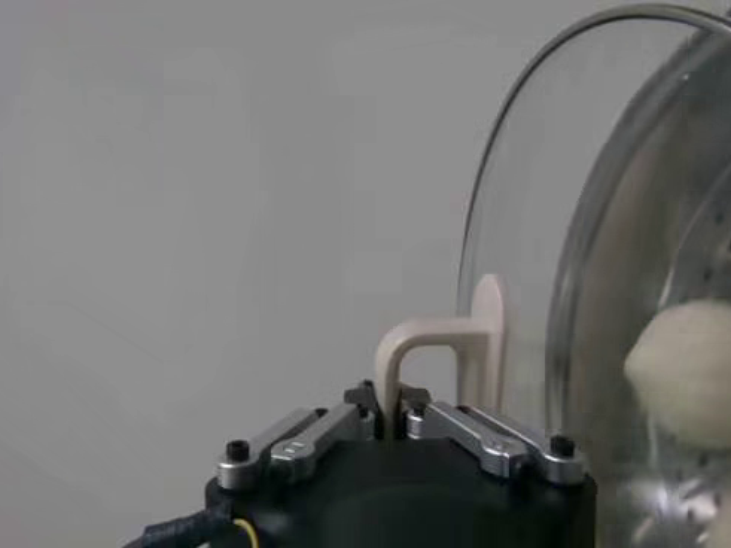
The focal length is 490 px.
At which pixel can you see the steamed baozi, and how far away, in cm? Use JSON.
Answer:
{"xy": [701, 373], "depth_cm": 25.9}

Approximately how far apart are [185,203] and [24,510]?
41.6 cm

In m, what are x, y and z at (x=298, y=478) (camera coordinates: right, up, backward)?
(-0.021, -0.065, -0.154)

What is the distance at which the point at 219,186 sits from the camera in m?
0.530

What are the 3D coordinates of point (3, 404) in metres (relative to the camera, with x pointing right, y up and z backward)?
(-0.426, -0.153, -0.560)

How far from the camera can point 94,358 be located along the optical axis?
1.808ft

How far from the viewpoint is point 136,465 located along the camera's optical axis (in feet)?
1.819

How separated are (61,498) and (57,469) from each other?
3.4 centimetres

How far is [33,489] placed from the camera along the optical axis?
1.851ft

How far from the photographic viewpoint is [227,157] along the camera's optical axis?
0.528 m

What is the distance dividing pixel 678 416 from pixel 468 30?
1.304 ft

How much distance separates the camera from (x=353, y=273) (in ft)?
1.734

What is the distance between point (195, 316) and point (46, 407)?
21.4cm

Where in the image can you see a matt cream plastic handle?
(438, 331)

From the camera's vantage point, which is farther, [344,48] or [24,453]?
[24,453]

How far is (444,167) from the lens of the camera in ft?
1.697

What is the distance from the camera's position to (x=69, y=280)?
0.547m
